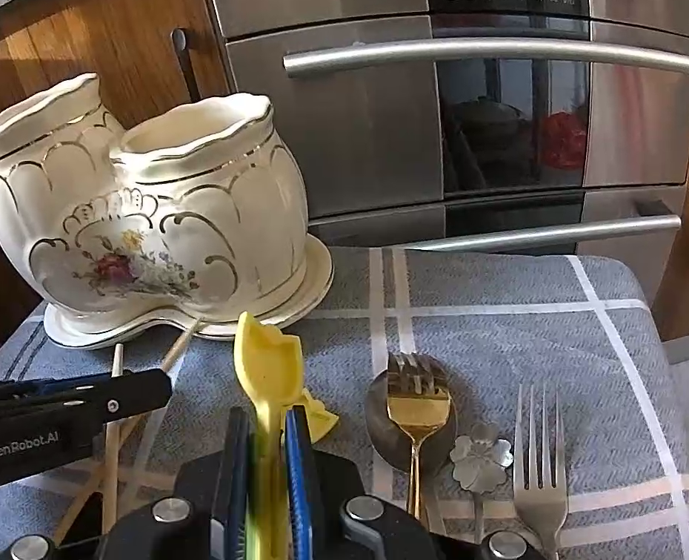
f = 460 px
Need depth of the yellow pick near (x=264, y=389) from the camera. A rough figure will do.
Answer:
I'd estimate 0.12 m.
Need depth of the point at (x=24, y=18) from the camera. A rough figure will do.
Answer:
I'd estimate 0.31 m.
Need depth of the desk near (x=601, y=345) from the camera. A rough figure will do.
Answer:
I'd estimate 0.21 m.
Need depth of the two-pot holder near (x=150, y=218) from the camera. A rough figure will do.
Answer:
I'd estimate 0.19 m.
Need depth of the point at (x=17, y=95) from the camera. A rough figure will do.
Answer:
I'd estimate 0.36 m.
